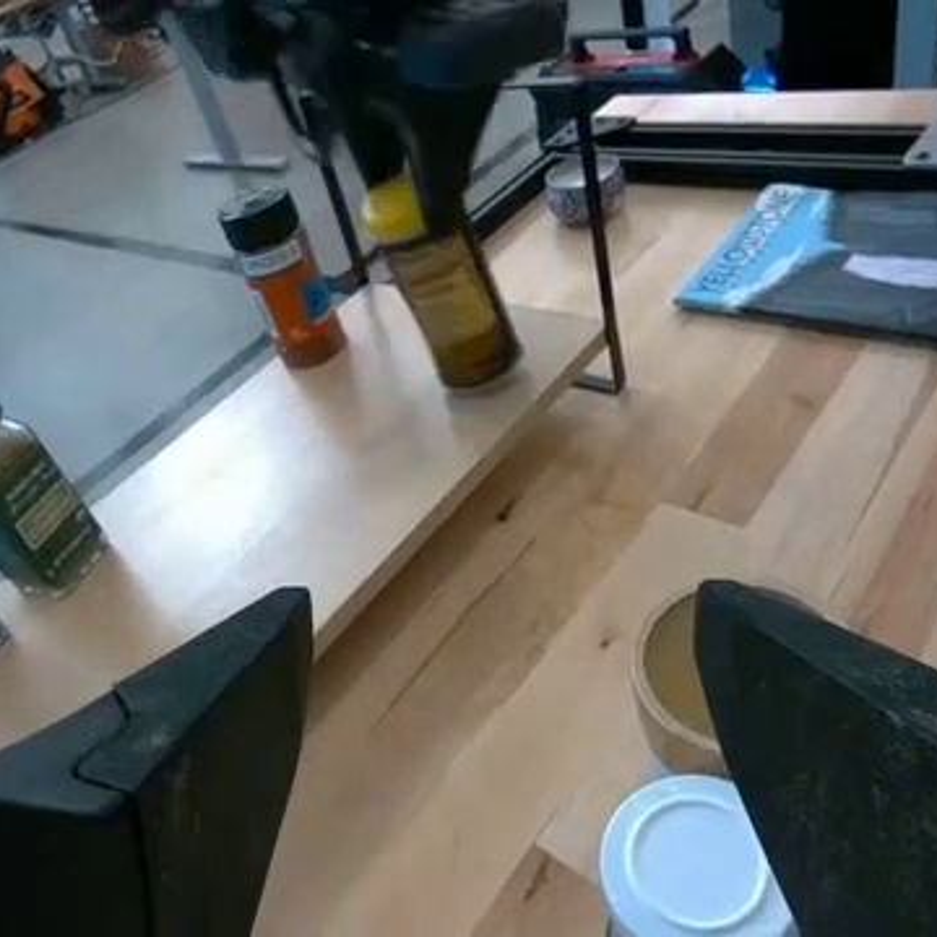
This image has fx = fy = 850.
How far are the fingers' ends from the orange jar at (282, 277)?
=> 0.423 m
